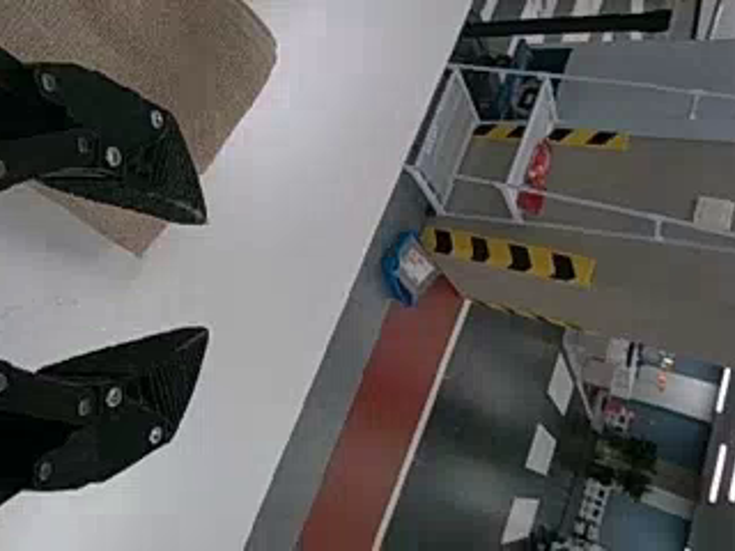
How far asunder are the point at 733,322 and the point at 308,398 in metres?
1.689

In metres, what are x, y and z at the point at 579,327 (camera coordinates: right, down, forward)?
(1.158, 0.281, 2.688)

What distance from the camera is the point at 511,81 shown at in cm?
255.0

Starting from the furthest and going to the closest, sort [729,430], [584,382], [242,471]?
[729,430] > [584,382] > [242,471]

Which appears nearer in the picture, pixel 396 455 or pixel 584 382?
pixel 396 455

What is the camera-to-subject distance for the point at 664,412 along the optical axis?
36.529 feet

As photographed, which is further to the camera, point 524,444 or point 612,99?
point 524,444

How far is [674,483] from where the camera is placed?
10660 mm

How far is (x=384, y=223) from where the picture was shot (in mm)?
2139

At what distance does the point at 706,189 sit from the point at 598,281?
1.827 ft

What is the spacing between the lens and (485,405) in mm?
4067

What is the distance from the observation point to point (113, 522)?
1.246ft

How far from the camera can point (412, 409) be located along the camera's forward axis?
2.821 metres

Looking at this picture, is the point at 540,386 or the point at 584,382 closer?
the point at 540,386

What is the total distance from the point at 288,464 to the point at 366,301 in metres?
0.723

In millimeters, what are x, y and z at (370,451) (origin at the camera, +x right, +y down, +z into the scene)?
(17, 880, 2501)

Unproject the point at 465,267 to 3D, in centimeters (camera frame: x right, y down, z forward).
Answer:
(48.8, -4.1, 248.9)

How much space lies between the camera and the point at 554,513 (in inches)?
334.89

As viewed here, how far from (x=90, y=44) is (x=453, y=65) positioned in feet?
7.104

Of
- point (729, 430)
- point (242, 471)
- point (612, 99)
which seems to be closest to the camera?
point (242, 471)

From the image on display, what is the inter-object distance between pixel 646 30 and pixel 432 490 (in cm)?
293.2

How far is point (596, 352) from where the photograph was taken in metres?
6.721

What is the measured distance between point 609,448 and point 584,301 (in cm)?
1101.5
